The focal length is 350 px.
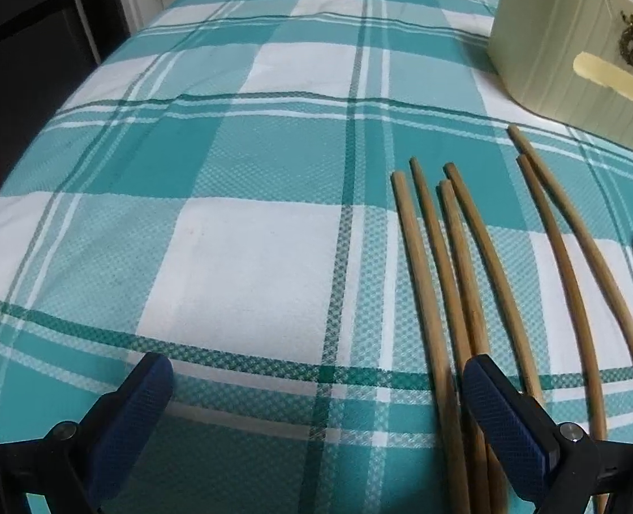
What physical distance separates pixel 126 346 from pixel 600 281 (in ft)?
0.742

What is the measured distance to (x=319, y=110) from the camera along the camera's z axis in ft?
0.666

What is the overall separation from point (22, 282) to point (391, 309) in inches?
7.45

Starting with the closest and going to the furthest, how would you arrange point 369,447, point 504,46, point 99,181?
point 369,447, point 99,181, point 504,46

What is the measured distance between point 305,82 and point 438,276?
162 mm

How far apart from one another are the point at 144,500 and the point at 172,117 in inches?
8.43

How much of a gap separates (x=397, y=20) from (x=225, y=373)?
36.0 centimetres

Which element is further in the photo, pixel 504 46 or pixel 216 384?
pixel 504 46

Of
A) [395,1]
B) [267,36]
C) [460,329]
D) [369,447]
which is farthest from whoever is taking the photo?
[395,1]

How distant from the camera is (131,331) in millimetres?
129

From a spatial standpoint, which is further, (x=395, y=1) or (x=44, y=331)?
(x=395, y=1)

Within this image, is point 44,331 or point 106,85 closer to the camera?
point 44,331

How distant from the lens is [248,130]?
19.3 centimetres

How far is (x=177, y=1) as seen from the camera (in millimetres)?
375

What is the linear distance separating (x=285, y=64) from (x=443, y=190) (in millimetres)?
159

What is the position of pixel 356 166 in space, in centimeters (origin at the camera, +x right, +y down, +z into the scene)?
(2.1, -4.7, 17.5)

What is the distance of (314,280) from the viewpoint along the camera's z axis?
0.141m

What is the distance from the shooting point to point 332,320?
0.132 m

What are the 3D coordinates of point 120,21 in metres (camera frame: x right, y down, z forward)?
(-0.396, -0.478, 0.504)

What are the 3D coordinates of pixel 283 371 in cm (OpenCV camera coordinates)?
(-1.2, 4.2, 12.1)

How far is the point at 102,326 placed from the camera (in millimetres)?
129

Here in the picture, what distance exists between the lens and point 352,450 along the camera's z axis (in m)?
0.106

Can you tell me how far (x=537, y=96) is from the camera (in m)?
0.202
